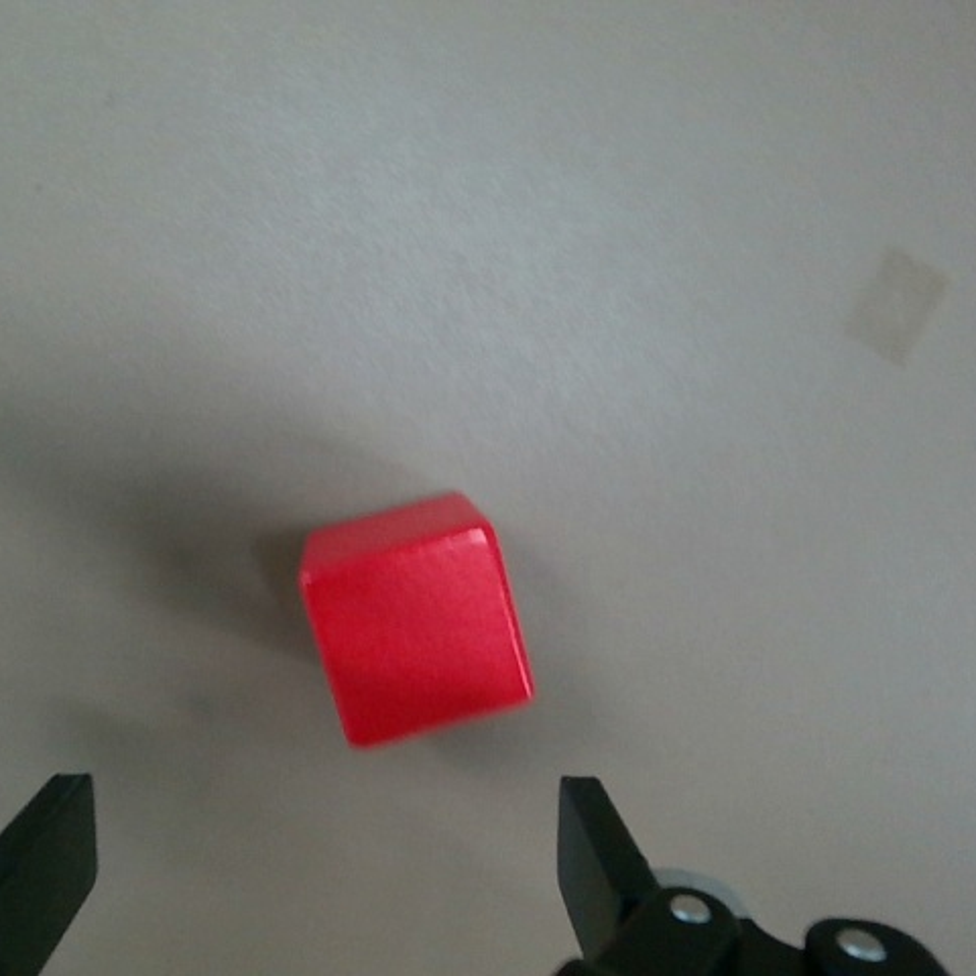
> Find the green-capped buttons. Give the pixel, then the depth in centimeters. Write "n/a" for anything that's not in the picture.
n/a
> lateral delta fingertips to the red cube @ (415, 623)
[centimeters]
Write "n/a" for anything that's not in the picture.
right by 1.9 cm
